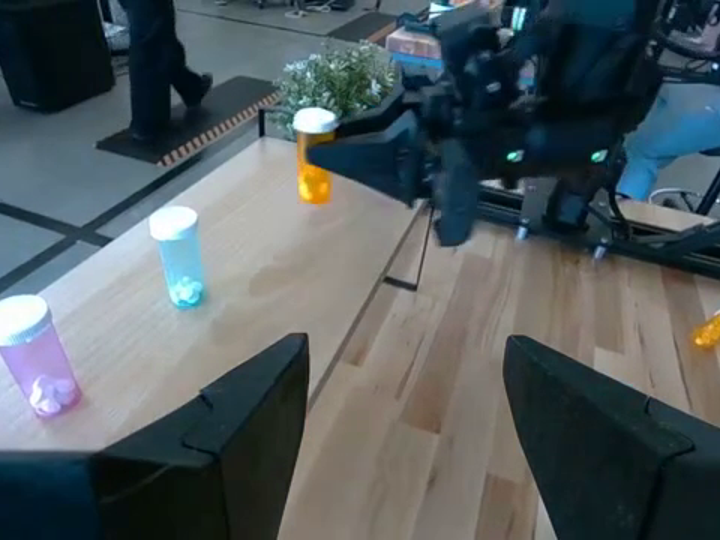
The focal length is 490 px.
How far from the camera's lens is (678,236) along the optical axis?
0.629 meters

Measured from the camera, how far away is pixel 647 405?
0.072 meters

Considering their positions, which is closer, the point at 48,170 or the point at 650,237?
the point at 650,237

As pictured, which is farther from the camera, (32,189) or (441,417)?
(32,189)

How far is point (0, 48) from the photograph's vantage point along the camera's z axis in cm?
265.3

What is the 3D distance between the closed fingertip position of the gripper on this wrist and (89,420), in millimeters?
208

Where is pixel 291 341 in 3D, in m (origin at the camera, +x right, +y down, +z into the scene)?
(-0.014, 0.015, 0.100)

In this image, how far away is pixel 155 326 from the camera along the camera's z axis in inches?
11.72

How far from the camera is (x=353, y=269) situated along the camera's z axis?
0.356 metres

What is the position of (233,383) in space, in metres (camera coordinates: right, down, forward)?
(-0.020, 0.018, 0.079)

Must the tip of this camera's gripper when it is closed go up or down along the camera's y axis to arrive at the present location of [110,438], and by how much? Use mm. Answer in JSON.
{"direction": "down", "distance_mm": 62}

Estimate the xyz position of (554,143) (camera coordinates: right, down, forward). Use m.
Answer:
(0.119, -0.077, 0.293)

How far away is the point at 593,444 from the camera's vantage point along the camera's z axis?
74 millimetres

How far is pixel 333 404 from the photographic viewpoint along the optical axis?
0.440 m

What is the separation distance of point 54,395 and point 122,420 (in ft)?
0.115

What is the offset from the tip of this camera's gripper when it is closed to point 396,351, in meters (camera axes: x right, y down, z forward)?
(0.025, 0.063, 0.386)

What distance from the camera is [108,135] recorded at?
106.57 inches

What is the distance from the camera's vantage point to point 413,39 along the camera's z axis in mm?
1569

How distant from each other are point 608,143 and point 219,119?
9.815ft

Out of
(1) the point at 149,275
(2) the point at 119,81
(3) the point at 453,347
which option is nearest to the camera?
(1) the point at 149,275

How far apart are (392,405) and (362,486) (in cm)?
8.3

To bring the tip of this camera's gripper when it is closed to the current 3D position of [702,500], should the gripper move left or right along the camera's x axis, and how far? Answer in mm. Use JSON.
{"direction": "right", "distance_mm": 26}

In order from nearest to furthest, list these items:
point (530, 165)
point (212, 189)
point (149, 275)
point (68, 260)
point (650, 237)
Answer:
point (530, 165) < point (149, 275) < point (212, 189) < point (650, 237) < point (68, 260)

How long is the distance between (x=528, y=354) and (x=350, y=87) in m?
0.520

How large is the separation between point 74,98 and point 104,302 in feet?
10.633

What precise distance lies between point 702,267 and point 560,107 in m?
0.491
